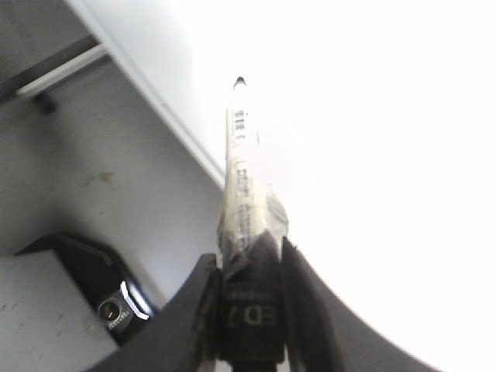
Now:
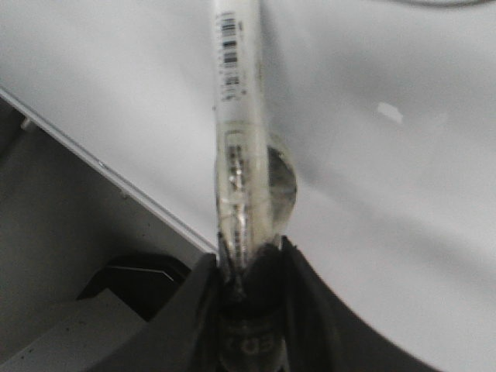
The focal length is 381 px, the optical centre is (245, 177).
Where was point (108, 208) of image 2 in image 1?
[66, 188]
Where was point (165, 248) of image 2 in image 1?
[109, 239]
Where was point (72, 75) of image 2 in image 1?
[184, 36]
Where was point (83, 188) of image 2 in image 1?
[49, 163]
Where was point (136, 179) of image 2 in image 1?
[185, 117]
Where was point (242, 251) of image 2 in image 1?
moved
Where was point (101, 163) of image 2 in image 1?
[159, 103]
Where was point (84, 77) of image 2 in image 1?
[192, 39]
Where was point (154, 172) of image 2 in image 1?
[206, 112]
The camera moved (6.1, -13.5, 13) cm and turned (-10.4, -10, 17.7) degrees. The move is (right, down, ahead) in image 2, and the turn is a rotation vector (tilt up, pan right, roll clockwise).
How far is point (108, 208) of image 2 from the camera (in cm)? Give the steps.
Match in image 1: (66, 188)
Lens distortion: small
With the camera's turn undone = (66, 188) rotated by (10.4, 10, -17.7) degrees = (142, 162)
Shift in y = 162 - 208 = -46 px
Pixels from centre = 162 - 177 = -15 px
Depth = (focal length * move down - pixels from centre * move ahead) / shift = (381 * (-13.5) - (-15) * 13) / (-46) = (-5143.5 - (-195)) / (-46) = -4948.5 / (-46) = 107.6 cm
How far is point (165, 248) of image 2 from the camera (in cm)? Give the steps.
Match in image 1: (109, 239)
Lens distortion: small
With the camera's turn undone = (109, 239) rotated by (10.4, 10, -17.7) degrees = (194, 195)
Shift in y = 195 - 248 = -53 px
Pixels from centre = 195 - 177 = 18 px
Depth = (focal length * move down - pixels from centre * move ahead) / shift = (381 * (-13.5) - 18 * 13) / (-53) = (-5143.5 - 234) / (-53) = -5377.5 / (-53) = 101.5 cm
